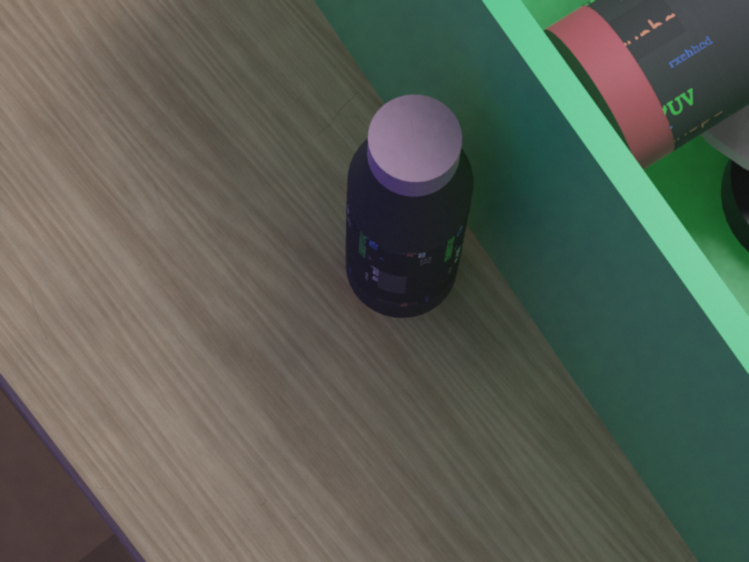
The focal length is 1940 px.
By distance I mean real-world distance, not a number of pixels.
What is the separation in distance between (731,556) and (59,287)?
0.266 meters

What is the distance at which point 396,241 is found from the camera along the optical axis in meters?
0.649

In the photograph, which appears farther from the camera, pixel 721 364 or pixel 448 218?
pixel 448 218

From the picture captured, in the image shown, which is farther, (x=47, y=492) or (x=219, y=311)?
(x=47, y=492)

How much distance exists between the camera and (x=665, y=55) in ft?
2.039

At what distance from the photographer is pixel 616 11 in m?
0.630

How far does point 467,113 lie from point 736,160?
105 mm

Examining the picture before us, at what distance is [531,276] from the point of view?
0.701 meters

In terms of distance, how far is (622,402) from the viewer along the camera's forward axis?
0.681m

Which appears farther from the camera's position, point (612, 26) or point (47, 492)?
point (47, 492)

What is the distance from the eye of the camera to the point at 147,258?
0.736 metres

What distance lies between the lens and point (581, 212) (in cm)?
60.8

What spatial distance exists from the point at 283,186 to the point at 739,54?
0.198 meters

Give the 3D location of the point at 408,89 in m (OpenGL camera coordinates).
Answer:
(0.013, 0.070, -0.714)

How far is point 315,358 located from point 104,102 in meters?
0.132

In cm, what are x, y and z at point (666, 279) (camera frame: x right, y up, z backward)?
(8.6, 0.1, -56.9)

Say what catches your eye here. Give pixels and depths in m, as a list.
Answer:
- bottle [407, 208]: 0.634 m

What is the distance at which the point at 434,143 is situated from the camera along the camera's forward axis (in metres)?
0.617
